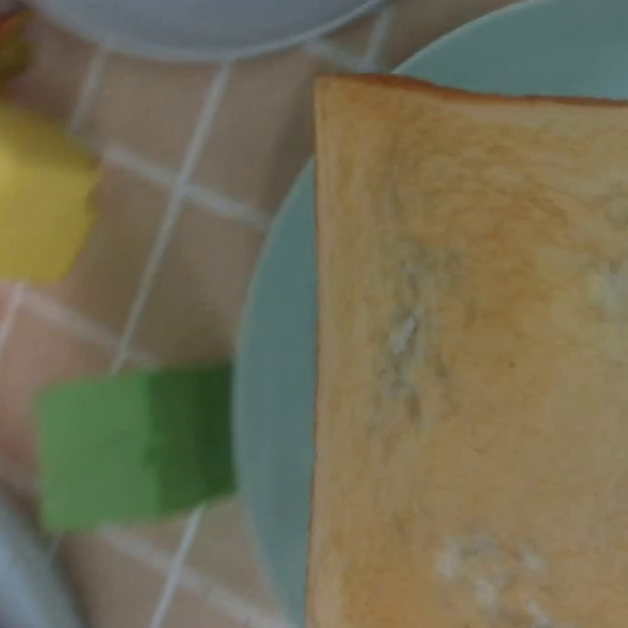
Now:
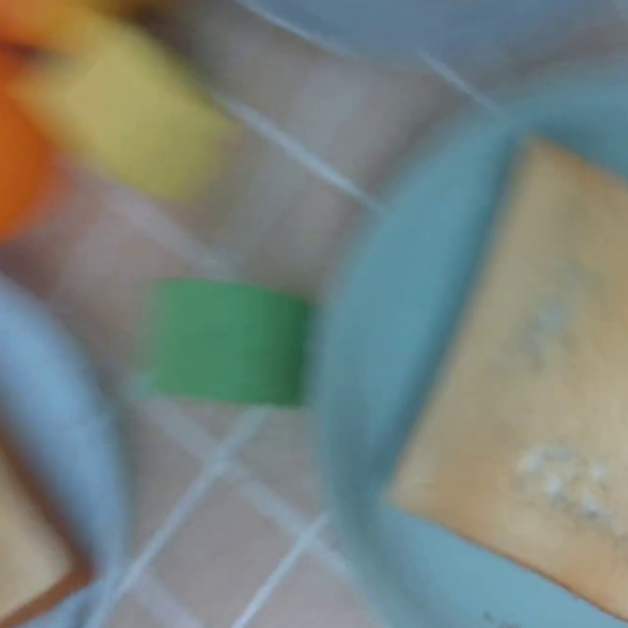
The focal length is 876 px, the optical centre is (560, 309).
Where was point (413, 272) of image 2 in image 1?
hidden
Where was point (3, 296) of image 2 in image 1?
out of view
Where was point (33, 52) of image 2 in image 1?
out of view
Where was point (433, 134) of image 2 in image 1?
hidden
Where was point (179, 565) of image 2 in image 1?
out of view
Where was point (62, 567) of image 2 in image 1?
out of view
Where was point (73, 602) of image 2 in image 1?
out of view
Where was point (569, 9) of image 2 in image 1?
out of view
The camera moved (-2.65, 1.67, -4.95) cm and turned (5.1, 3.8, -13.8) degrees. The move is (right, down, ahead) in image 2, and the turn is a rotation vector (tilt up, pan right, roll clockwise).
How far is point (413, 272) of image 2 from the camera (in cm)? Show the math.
Match in image 1: hidden, so can't triangulate
Depth by eye: about 27.0 cm
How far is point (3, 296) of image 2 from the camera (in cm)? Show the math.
Match in image 1: out of view, so can't triangulate
Depth by eye: about 28.2 cm
